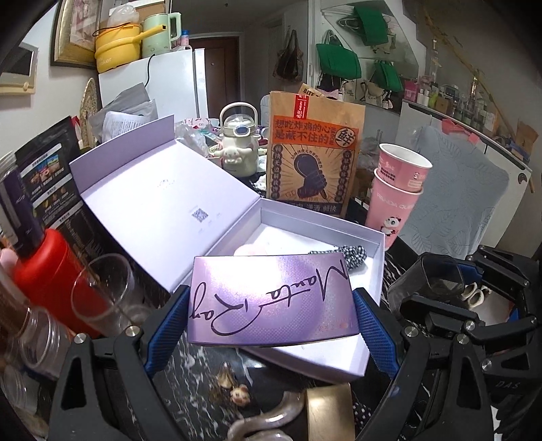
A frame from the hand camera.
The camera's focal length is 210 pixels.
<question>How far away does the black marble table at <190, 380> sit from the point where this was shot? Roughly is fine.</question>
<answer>About 18 centimeters.</answer>
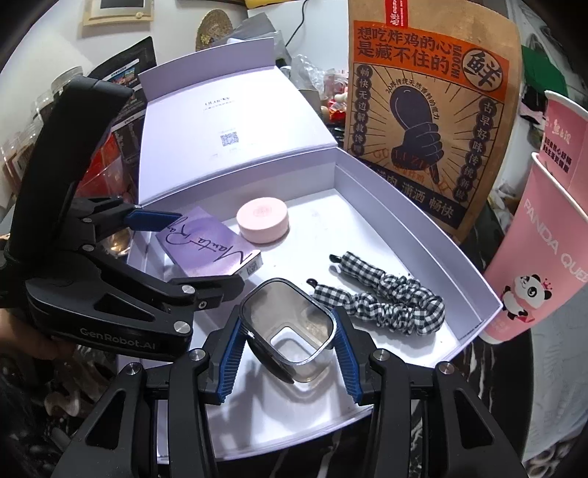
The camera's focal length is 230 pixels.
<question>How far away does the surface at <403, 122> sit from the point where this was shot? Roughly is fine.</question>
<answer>About 16 centimeters.</answer>
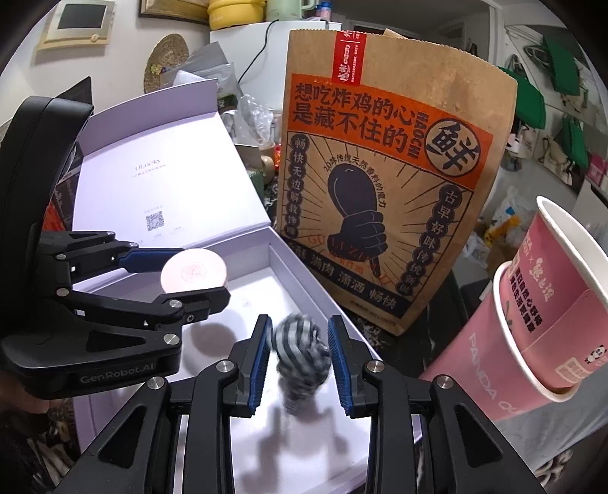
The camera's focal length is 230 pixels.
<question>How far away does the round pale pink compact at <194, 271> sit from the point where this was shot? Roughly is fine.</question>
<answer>About 15 centimeters.</answer>
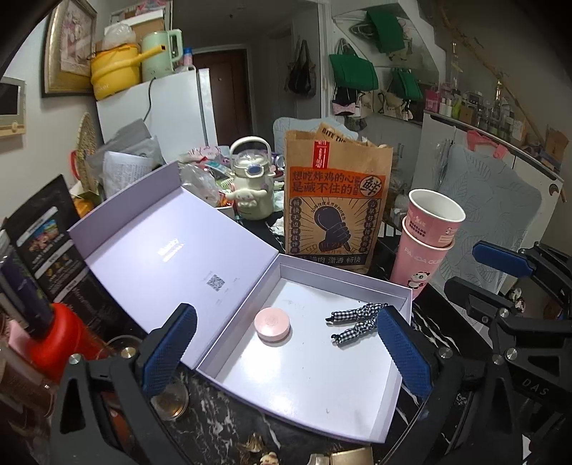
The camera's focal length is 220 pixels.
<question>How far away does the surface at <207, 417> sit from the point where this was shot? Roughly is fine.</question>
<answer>About 20 centimeters.</answer>
